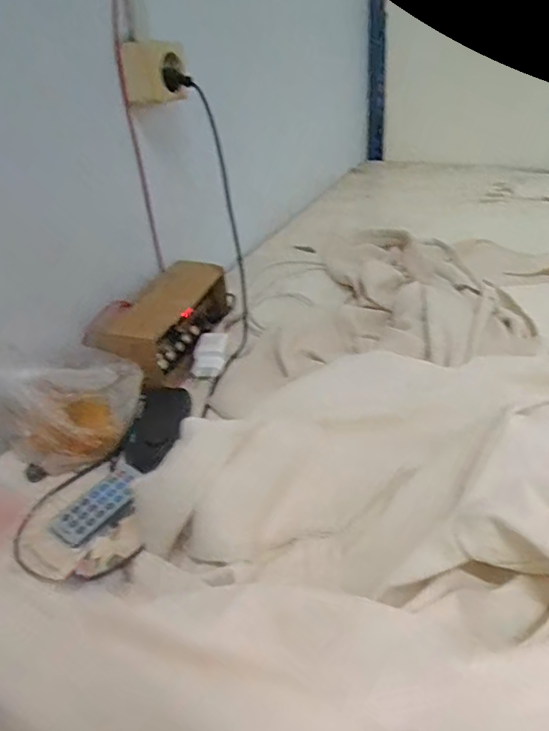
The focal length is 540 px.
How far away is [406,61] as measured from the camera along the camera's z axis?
1.057 meters

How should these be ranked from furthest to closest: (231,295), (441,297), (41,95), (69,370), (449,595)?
(231,295), (441,297), (69,370), (41,95), (449,595)

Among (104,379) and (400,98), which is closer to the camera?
(104,379)

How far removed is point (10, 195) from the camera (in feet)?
1.443

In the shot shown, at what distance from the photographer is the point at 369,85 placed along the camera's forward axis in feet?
3.508

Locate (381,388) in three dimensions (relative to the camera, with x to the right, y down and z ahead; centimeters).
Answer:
(10.1, 2.2, 50.8)

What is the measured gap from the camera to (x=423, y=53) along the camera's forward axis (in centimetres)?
105.7

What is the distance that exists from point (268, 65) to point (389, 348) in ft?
1.689

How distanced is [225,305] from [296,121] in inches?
17.08

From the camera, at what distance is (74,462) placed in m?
0.499

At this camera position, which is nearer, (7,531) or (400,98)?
(7,531)

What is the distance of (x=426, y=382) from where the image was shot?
1.654 ft

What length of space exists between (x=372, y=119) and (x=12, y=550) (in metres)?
1.036

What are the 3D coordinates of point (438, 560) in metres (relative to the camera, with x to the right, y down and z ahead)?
(0.100, 0.119, 0.329)

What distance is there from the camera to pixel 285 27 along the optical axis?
0.809 metres

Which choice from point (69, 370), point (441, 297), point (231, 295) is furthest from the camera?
point (231, 295)

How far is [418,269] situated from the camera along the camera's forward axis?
0.692 metres

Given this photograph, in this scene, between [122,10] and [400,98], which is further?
[400,98]

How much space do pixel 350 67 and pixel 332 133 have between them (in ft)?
0.388

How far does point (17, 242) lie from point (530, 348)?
1.647 feet

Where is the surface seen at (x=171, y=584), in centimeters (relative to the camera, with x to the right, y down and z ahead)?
(-6.9, 14.7, 36.0)

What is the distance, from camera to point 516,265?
0.734m

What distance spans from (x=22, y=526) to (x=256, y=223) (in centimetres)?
61.5
